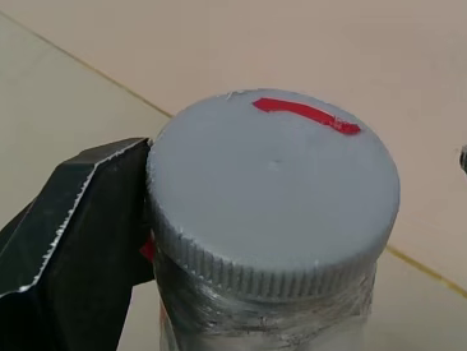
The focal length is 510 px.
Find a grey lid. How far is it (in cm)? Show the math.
Position in the image: (272, 188)
Edges: (151, 194), (398, 194)
Size in pixels = 398 − 151 = 247 px
Actual size ≈ 4.2 cm
Depth = focal length × actual size ÷ size in pixels = 510 × 4.2 ÷ 247 = 8.7 cm
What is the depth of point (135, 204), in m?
0.08
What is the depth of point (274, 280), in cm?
6.9
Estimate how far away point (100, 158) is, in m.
0.07
